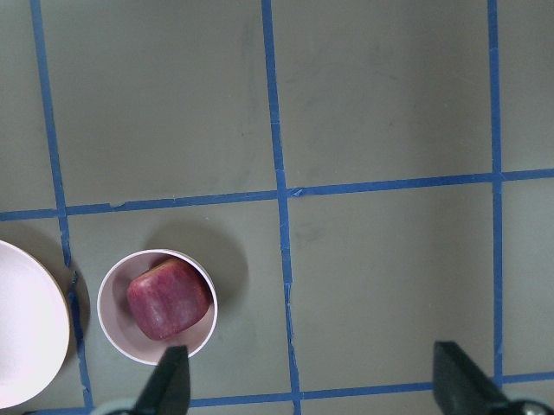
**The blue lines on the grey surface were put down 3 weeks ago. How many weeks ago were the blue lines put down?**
The blue lines were put down 3 weeks ago.

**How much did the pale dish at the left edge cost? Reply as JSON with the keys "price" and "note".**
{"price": null, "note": "The price can't be told from the photo."}

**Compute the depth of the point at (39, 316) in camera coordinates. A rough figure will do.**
45 cm.

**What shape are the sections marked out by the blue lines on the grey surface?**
Roughly rectangular

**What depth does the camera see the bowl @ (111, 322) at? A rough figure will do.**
41 cm.

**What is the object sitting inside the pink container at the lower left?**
A red apple

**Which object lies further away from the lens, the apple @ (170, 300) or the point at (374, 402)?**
The point at (374, 402).

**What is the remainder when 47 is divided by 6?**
Five

